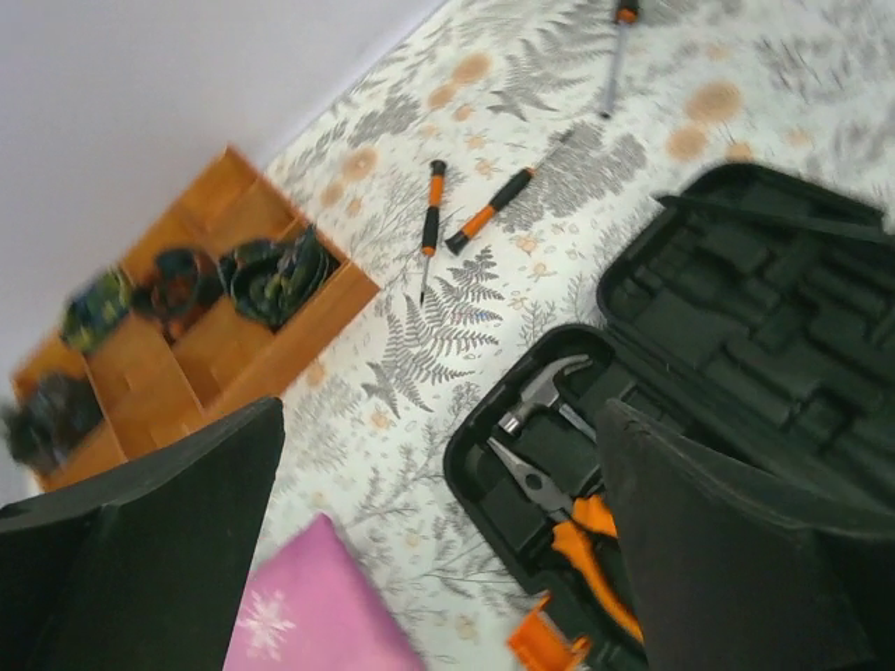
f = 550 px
### If you ran np.fliplr on the photo, which side would the case located at (747, 336) appear on, right or left?
left

### If your eyes travel up the frame, which of the orange handle located at (569, 541) or the hammer located at (539, 394) is the final one they meet?
the hammer

### Does hugging the left side of the frame give more or less clearance from the case located at (747, 336) than hugging the right side?
more

